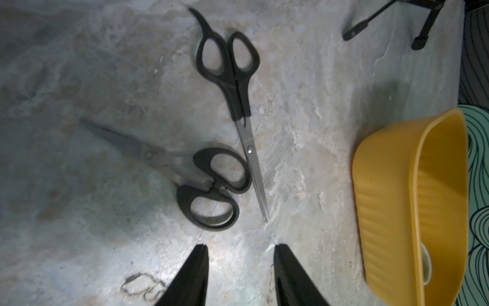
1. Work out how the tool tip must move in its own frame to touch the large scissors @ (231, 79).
left: 0.7 cm, up: 7.8 cm, forward: 8.2 cm
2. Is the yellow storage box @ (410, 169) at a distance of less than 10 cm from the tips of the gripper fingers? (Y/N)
N
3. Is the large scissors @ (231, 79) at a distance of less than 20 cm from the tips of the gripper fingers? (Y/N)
Y
